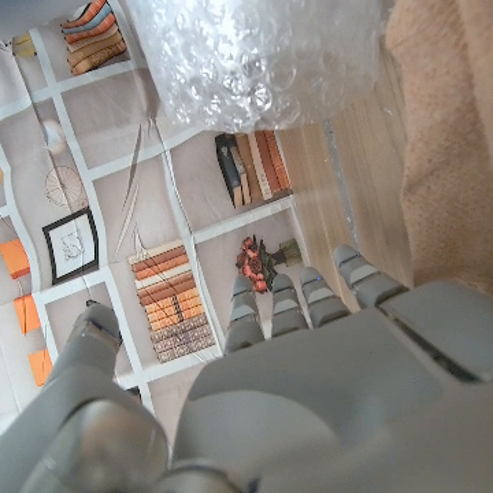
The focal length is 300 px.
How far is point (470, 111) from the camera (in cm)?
9.2
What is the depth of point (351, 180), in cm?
24.5
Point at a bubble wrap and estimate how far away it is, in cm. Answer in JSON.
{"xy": [263, 63], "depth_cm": 11.4}
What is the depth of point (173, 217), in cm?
55.3
